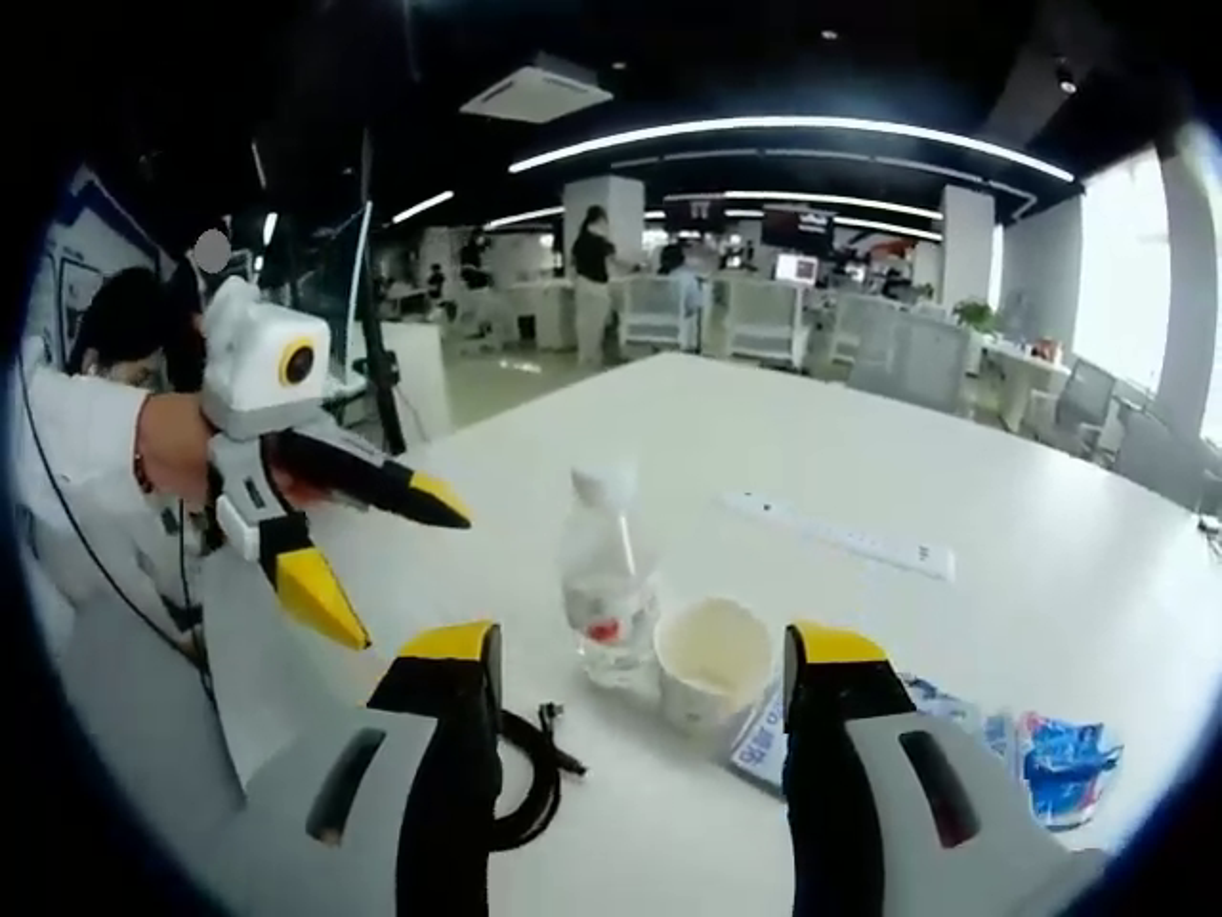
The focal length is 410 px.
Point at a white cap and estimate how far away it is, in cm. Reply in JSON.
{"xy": [608, 486], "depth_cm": 18.9}
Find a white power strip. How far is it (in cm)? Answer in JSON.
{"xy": [923, 558], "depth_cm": 34.7}
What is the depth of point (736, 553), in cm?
38.7
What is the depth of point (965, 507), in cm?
42.1
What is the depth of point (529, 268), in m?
4.781
